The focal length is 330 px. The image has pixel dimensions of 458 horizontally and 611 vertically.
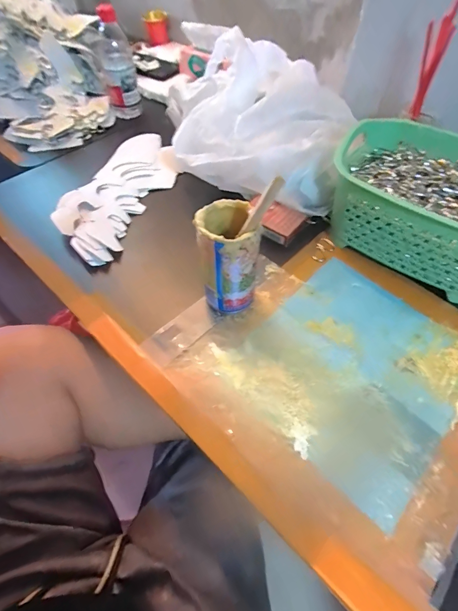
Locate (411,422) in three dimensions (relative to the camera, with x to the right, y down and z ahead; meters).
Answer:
(0.187, 0.120, 0.342)

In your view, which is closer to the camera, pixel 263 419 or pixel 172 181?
pixel 263 419

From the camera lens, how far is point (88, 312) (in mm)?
432

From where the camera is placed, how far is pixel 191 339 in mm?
401

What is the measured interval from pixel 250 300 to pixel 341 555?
27.3cm

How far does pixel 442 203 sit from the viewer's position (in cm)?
45.2

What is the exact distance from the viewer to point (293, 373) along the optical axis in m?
0.375

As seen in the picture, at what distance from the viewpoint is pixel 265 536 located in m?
0.940

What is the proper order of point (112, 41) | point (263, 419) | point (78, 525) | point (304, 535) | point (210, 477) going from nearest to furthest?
point (304, 535) < point (263, 419) < point (78, 525) < point (210, 477) < point (112, 41)

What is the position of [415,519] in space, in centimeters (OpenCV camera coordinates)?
(16.2, 18.7, 28.9)

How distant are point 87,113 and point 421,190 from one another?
0.642 metres

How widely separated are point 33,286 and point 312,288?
1305mm

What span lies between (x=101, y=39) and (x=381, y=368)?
77.5cm

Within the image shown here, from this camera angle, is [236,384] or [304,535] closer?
[304,535]

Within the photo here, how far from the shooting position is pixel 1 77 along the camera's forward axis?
26.37 inches

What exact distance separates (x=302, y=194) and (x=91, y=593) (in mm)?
543

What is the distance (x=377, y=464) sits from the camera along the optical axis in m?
0.318

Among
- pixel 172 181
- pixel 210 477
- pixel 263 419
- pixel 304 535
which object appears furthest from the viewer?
pixel 172 181

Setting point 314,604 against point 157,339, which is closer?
point 157,339

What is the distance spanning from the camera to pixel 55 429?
1.324 feet

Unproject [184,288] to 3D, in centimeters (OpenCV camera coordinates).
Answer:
(-6.8, -2.6, 51.4)

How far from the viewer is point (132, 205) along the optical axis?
1.782 feet

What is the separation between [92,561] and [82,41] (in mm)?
881
